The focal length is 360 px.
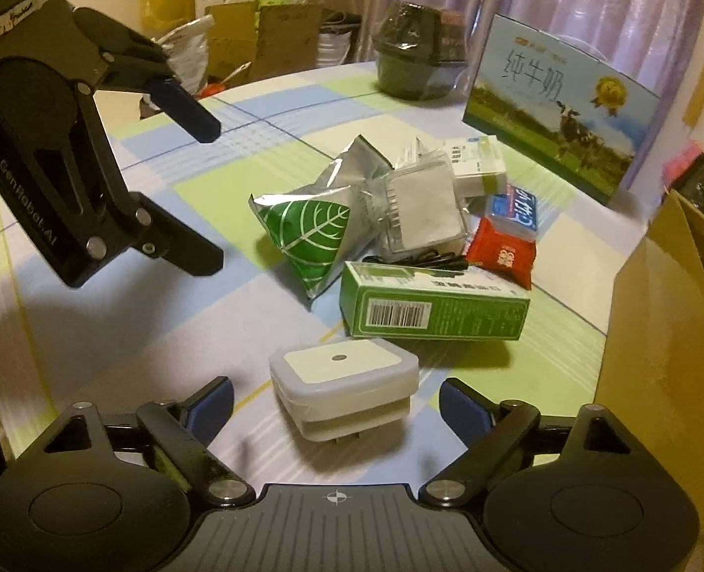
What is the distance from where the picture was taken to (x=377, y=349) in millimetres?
182

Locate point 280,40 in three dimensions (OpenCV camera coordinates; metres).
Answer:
(-0.236, -0.856, 1.075)

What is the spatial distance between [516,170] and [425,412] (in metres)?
0.391

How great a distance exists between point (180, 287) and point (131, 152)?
0.762 feet

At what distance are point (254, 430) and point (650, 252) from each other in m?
0.347

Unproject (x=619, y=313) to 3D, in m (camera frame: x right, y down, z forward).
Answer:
(0.240, 0.023, 0.269)

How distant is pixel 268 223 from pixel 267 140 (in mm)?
201

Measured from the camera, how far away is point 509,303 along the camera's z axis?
212 mm

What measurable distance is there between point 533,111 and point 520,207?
24.5cm

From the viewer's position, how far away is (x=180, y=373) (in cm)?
19.4

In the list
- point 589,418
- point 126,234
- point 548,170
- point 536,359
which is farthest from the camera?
point 548,170

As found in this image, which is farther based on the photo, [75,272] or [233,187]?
[233,187]

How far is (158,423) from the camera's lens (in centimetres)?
7.6

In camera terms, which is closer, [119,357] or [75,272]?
[75,272]

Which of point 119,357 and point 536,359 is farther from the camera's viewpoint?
point 536,359

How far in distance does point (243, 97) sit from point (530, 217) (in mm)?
420

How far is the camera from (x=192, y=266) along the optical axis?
144 mm

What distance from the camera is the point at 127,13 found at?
1.061 metres

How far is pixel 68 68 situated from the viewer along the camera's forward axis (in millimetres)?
96

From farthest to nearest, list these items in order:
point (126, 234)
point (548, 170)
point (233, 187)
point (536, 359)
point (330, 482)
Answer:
point (548, 170) > point (233, 187) > point (536, 359) > point (330, 482) > point (126, 234)

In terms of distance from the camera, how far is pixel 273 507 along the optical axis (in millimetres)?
52

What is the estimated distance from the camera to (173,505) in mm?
48

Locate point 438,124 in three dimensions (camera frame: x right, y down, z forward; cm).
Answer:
(13.2, -24.3, 51.7)
